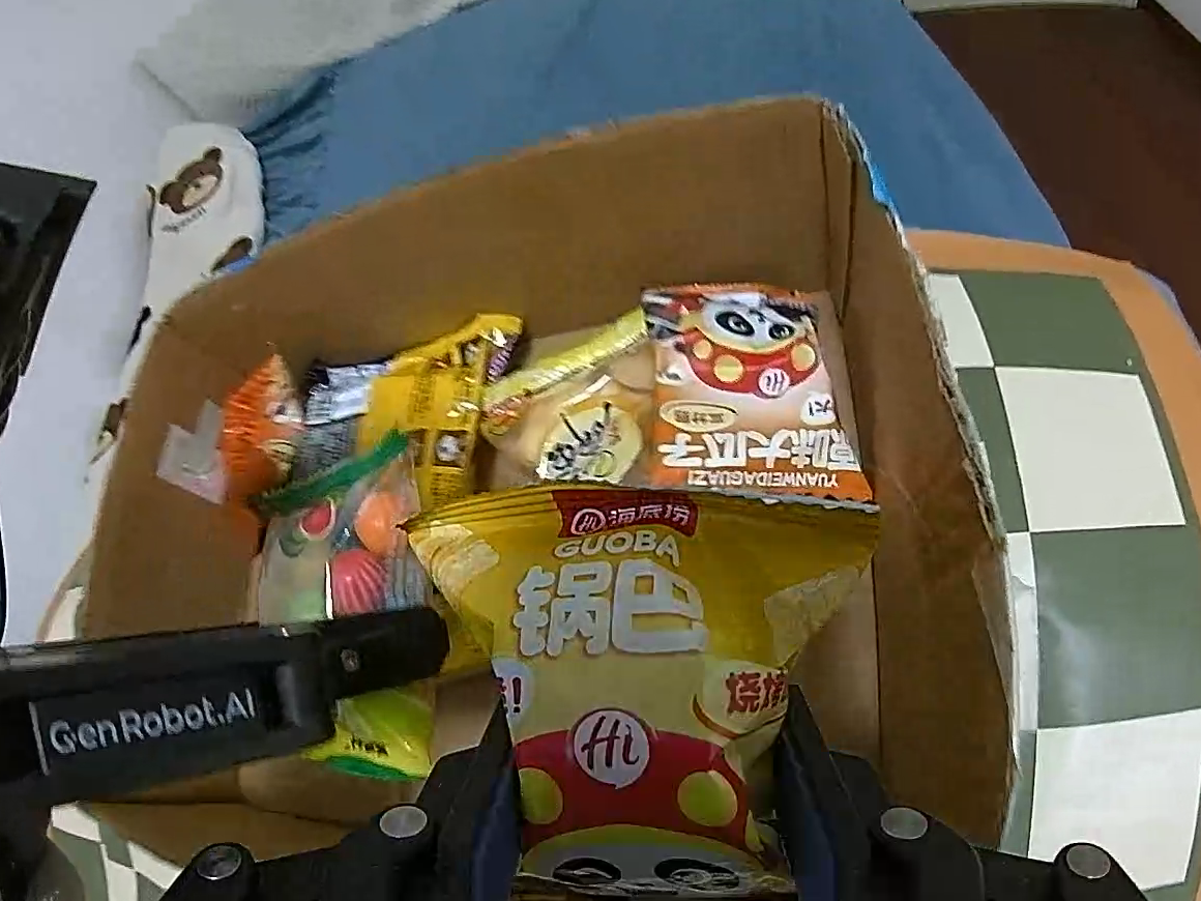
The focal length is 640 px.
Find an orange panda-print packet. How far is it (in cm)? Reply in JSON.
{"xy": [755, 398], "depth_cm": 22.2}
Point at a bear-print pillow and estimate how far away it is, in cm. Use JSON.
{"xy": [201, 196], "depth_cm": 93.4}
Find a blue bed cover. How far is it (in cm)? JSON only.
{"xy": [656, 30], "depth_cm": 78.1}
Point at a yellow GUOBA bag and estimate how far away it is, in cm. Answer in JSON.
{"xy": [646, 651], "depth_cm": 9.1}
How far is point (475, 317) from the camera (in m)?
0.281
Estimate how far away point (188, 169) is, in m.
0.929
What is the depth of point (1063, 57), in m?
1.017
